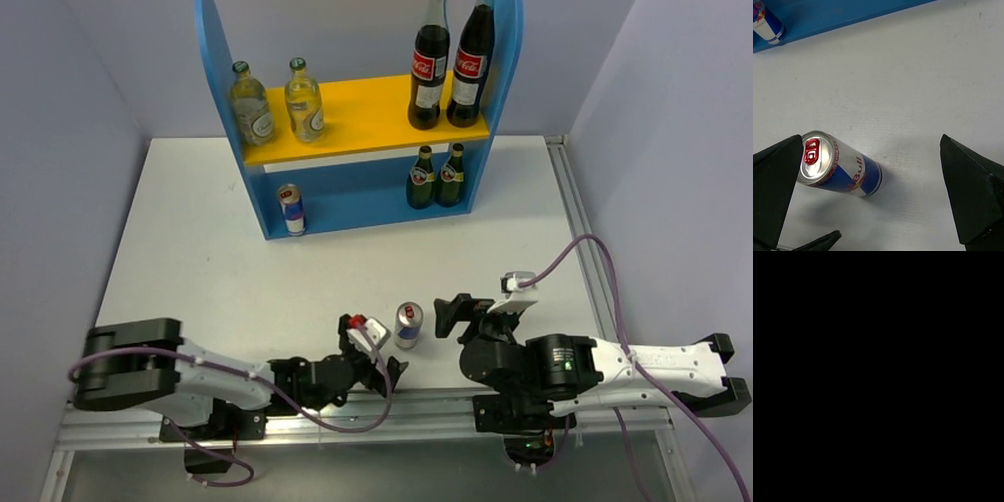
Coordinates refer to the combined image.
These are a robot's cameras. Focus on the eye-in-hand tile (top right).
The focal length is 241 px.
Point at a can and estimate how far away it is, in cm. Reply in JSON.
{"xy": [840, 168], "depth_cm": 22.6}
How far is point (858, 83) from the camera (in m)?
0.406
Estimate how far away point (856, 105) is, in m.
0.391
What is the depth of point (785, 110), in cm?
44.1
